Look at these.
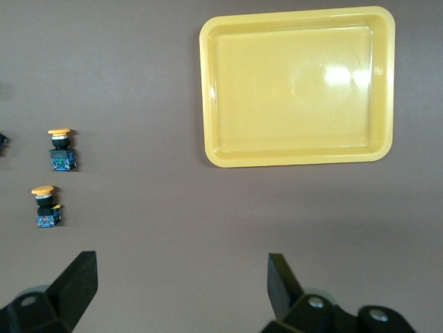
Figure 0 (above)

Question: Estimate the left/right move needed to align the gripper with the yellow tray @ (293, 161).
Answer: Right: 175 millimetres

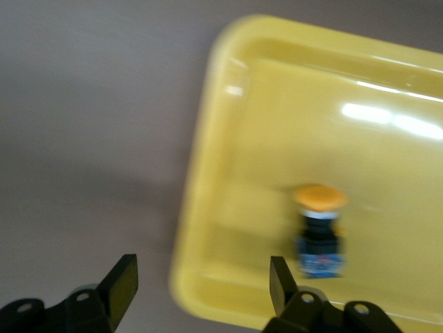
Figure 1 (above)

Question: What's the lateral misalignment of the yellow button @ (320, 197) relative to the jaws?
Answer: Right: 94 millimetres

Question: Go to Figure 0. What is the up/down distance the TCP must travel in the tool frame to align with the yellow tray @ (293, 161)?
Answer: Up: 4 millimetres

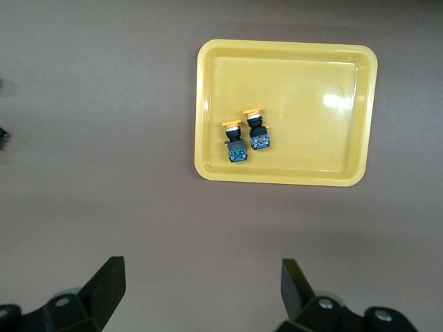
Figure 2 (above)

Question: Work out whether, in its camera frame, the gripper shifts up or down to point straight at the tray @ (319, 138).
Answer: Up

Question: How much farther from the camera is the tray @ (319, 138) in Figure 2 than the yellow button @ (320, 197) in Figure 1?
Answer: 312 millimetres

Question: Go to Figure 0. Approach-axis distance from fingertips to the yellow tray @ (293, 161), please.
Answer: 364 millimetres

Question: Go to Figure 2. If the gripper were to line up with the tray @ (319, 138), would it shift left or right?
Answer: Right

